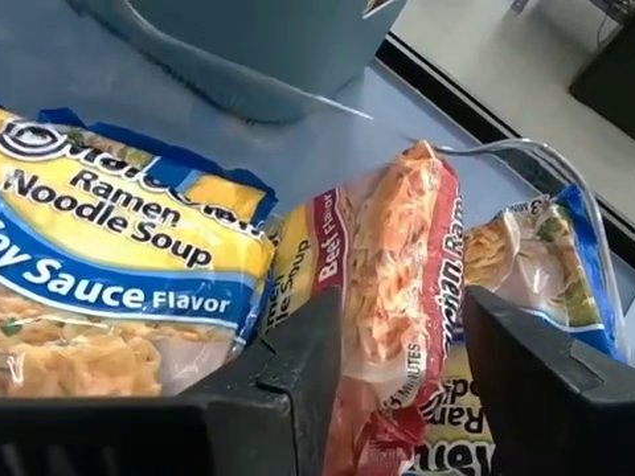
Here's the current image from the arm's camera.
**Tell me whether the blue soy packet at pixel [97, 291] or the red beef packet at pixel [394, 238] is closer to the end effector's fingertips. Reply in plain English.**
For the blue soy packet at pixel [97, 291] versus the red beef packet at pixel [394, 238], the item nearer the tool tip is the red beef packet.

